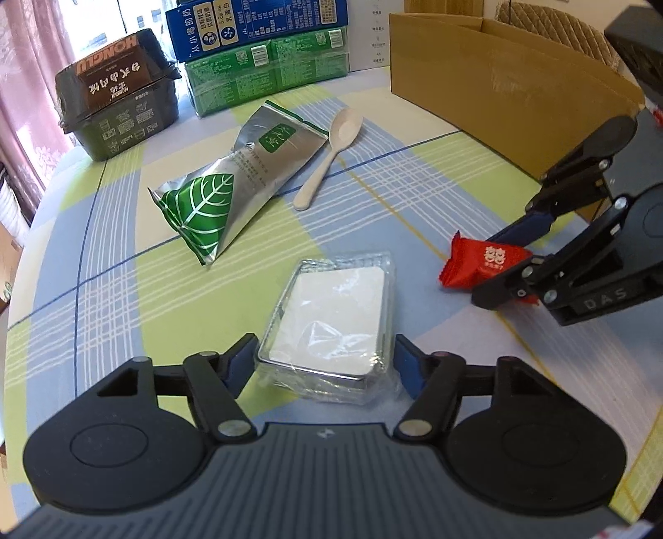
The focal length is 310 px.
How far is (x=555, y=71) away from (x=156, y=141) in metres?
0.498

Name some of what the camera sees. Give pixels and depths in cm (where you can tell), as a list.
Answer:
- cardboard box [497, 83]: 23.7 cm
- checked tablecloth [124, 290]: 21.6 cm
- wrapped clear box [334, 319]

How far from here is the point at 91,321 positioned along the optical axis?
0.654ft

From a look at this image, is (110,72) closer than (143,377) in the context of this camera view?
No

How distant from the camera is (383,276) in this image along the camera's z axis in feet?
0.500

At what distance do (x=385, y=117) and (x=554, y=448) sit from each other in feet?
1.267

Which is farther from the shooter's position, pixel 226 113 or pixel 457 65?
pixel 226 113

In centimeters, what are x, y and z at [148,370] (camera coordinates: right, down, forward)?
(-5.5, 3.2, 8.1)

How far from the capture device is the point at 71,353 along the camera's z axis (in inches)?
7.11

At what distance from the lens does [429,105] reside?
1.151 ft

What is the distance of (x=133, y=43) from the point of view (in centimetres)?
28.3

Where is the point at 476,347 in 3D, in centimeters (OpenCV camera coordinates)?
(9.0, 4.9, 16.5)

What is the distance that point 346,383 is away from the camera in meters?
0.127

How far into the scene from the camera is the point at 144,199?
0.292 m

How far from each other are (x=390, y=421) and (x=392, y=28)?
442mm

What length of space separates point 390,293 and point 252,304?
0.317ft

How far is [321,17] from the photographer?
37.0cm

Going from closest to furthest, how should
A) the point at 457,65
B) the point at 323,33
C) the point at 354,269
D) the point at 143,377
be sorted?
the point at 143,377 < the point at 354,269 < the point at 457,65 < the point at 323,33
